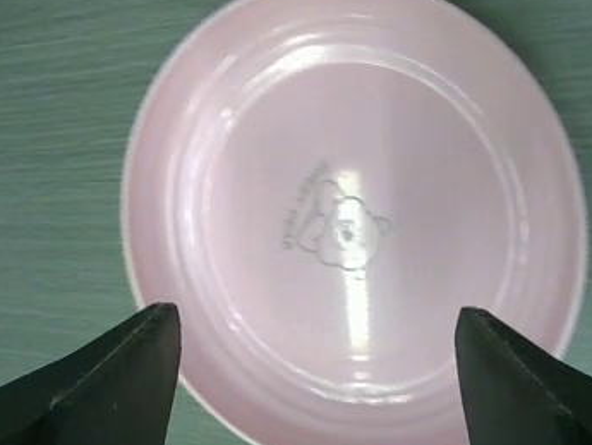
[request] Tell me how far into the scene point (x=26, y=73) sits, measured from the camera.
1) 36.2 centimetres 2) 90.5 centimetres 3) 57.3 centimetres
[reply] 1)
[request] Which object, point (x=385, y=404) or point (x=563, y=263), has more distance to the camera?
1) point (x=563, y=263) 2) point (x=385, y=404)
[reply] 2)
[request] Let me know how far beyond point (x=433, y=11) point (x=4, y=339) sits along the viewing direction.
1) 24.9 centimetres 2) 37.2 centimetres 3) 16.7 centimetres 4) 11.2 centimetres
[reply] 3)
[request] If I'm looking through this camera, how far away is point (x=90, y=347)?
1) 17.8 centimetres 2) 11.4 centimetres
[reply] 2)
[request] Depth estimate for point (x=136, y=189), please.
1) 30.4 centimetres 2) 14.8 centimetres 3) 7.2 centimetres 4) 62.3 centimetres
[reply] 1)
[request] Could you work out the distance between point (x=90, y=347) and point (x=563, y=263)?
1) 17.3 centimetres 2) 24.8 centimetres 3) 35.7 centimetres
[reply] 1)
